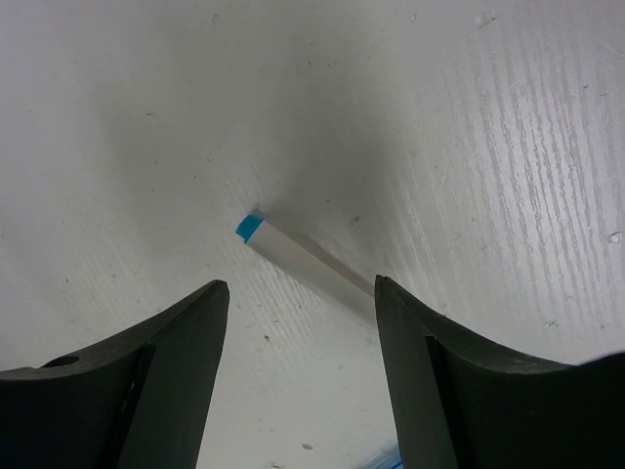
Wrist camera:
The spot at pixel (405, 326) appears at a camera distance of 10 cm.
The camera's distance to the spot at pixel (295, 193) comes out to 15 cm.
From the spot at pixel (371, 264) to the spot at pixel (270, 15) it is 10 cm.
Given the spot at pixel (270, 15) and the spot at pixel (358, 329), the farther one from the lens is the spot at pixel (358, 329).
